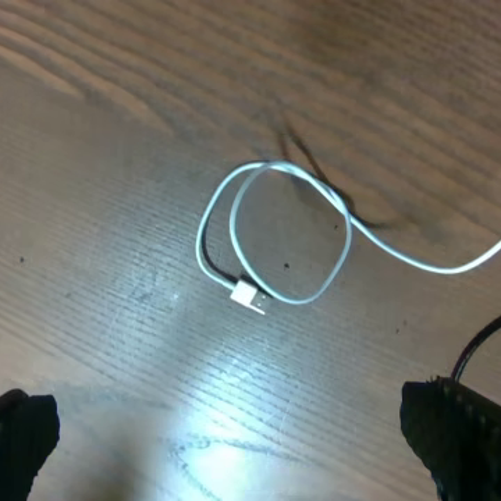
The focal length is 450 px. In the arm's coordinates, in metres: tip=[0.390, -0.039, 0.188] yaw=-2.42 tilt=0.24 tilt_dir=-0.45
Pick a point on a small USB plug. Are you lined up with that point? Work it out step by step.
Small USB plug: pixel (248, 297)
Going straight down, the gripper lands at: (254, 232)
Error right in the picture ≈ -0.003 m
Error up in the picture ≈ -0.041 m
Picture right, in the arm's axes = (cos(yaw), sin(yaw)) = (cos(-2.42), sin(-2.42)) = (-0.751, -0.661)
Picture up, in the arm's axes = (-sin(yaw), cos(yaw)) = (0.661, -0.751)
Move = error right · picture right + error up · picture up = -0.003 · (-0.751, -0.661) + (-0.041) · (0.661, -0.751) = (-0.025, 0.033) m
Target = tip + move = (0.390, -0.039) + (-0.025, 0.033) = (0.365, -0.006) m
Distance to move = √((-0.025)² + 0.033²) = 0.041 m
Lined up (within 0.02 m)? 0.041 ≥ 0.02, so no
